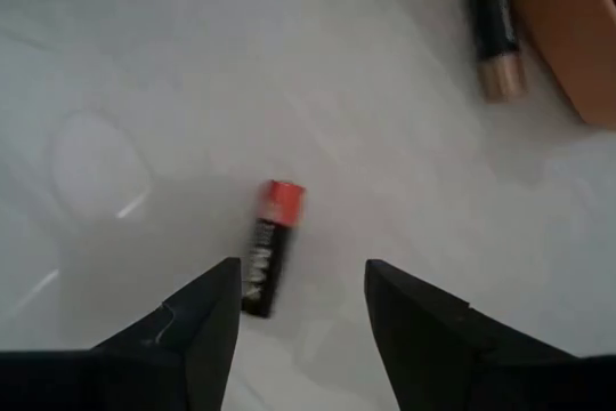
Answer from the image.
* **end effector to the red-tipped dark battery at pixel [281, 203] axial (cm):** 3.2
